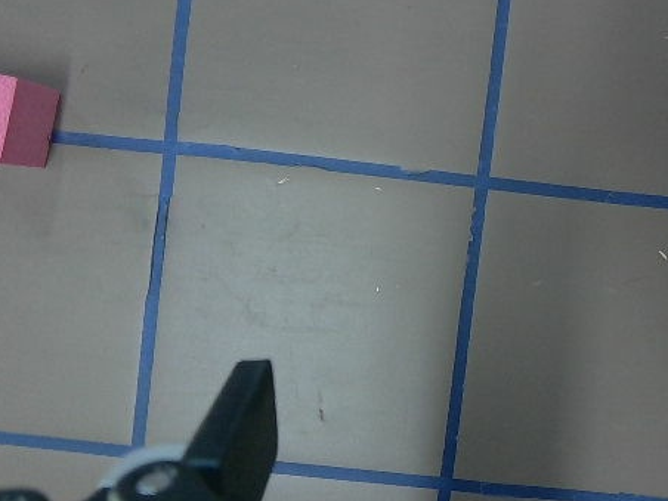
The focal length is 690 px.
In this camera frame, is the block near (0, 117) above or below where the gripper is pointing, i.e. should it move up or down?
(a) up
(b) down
(a)
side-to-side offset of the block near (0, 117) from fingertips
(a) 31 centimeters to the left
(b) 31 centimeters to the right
(a)
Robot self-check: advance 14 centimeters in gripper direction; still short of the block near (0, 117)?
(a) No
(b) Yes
(b)
